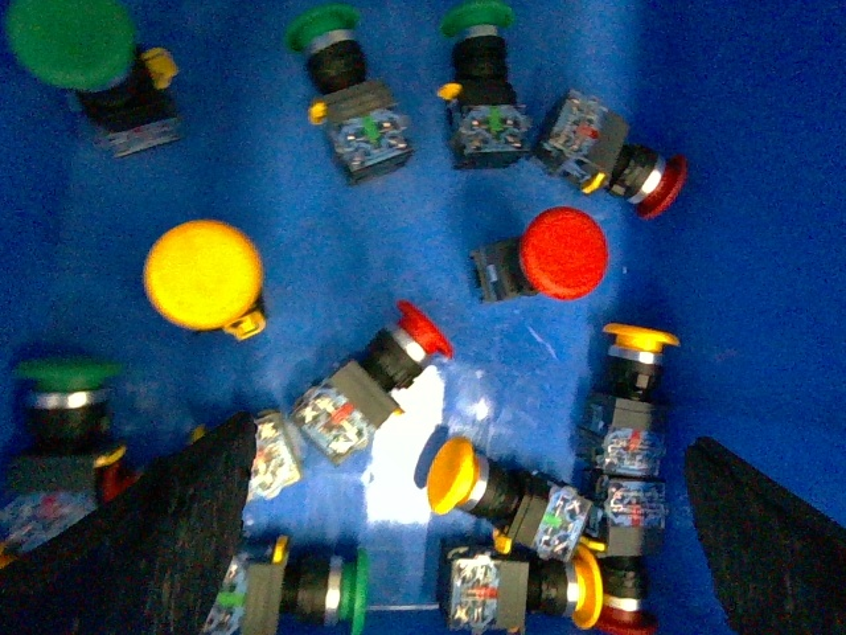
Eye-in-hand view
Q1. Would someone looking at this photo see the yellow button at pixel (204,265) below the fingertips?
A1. nope

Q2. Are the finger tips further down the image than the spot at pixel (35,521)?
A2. nope

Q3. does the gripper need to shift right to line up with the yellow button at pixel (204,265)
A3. nope

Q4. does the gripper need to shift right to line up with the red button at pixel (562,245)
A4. yep

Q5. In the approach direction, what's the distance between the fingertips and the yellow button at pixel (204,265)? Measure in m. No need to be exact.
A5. 0.09 m

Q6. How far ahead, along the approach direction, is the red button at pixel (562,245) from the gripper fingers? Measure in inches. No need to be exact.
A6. 5 in

